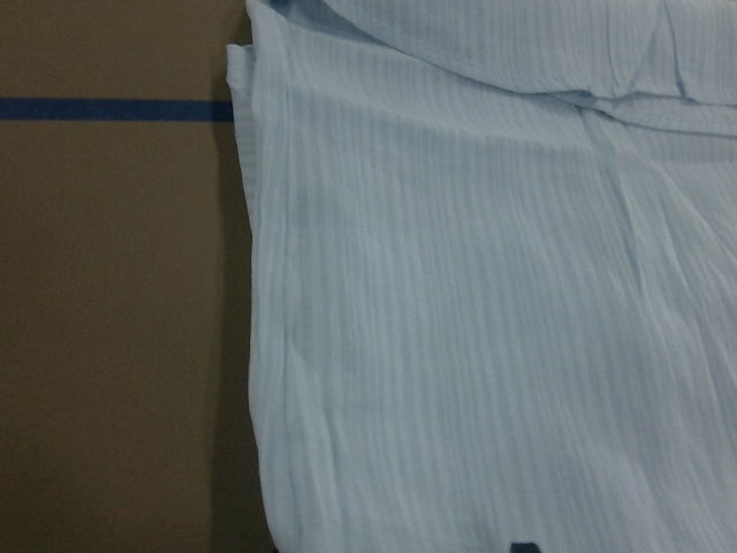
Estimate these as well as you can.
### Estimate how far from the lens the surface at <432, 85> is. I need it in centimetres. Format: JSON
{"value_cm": 23.3}

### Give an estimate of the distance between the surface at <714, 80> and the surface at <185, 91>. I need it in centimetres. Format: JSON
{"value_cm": 26.1}

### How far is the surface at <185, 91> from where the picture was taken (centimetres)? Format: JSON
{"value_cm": 20.9}

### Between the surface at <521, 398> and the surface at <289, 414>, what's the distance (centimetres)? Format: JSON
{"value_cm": 8.0}

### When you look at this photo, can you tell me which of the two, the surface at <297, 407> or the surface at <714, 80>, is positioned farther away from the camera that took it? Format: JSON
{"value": "surface at <714, 80>"}

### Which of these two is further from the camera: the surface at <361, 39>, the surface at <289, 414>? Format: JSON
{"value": "surface at <361, 39>"}

